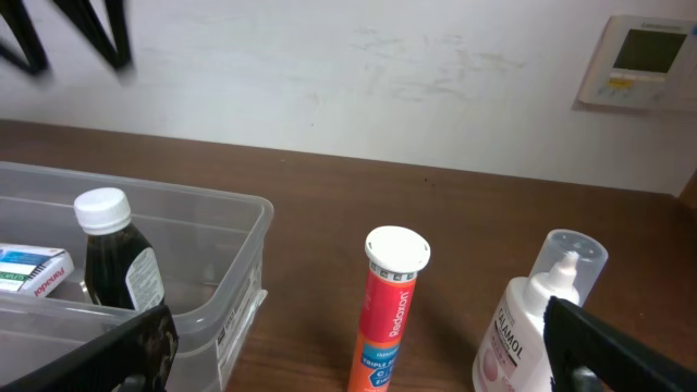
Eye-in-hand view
<question>Which is closer, the black bottle at x=122, y=271 or the white bottle at x=512, y=368, to the gripper fingertips? Tell me briefly.</question>
<answer>the white bottle</answer>
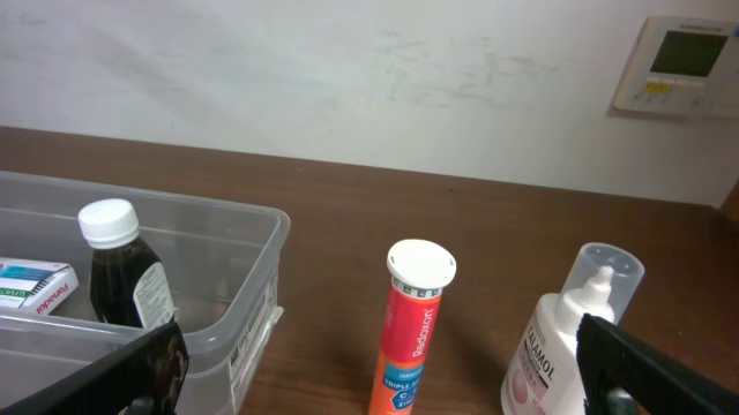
<question>Which is closer, the black bottle at x=129, y=288 or the white bottle at x=543, y=391, to the gripper fingertips? Tell me briefly.</question>
<answer>the white bottle</answer>
